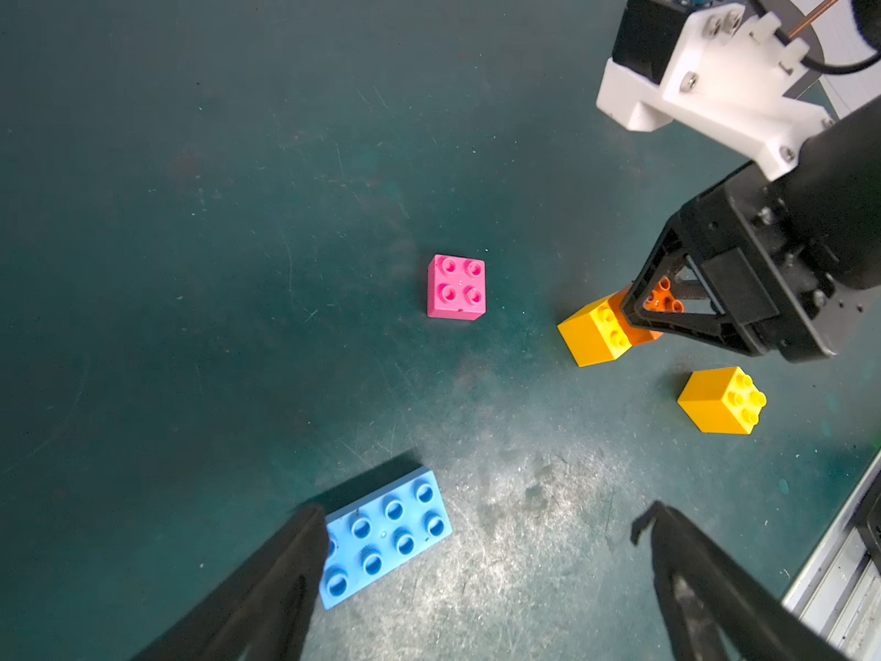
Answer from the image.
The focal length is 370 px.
In image coordinates where x increases rightward, what sign, positive or negative, does the horizontal displacement from the pink square studded plastic brick located at [455, 276] to the yellow brick located at [722, 402] have?
Positive
Which sits closer to the frame's right border: the yellow brick located at [722, 402] or the blue brick located at [389, 526]?
The yellow brick
From the wrist camera's view, which side of the blue brick located at [389, 526] faces toward the gripper: left or right?
Right
